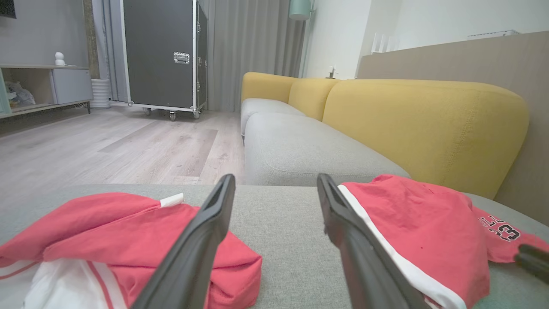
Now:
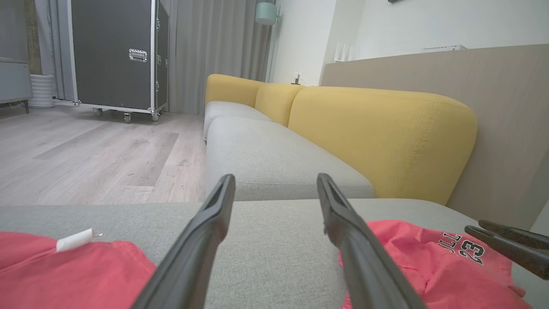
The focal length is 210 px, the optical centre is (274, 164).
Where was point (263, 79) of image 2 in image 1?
[297, 74]
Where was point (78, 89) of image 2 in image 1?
[131, 91]
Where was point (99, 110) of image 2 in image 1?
[148, 109]
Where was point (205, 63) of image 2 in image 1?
[240, 62]
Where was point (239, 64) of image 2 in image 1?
[273, 61]
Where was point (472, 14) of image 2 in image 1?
out of view
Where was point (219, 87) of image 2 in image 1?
[254, 84]
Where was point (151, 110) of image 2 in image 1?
[193, 108]
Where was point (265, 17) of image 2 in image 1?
[299, 12]
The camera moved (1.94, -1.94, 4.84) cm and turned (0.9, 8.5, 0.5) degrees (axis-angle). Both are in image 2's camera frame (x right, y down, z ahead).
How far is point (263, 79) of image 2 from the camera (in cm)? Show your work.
Match in image 1: (297, 74)
Lens distortion: small
With the camera's turn undone = (297, 74) rotated by (-0.9, -8.5, -0.5) degrees = (265, 78)
Disparity in x = 265 - 263 = 2 px, too small to triangulate
Estimated depth ≈ 350.6 cm
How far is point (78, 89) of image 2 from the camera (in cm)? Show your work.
Match in image 1: (131, 91)
Lens distortion: too large to triangulate
Estimated depth ≈ 193.8 cm
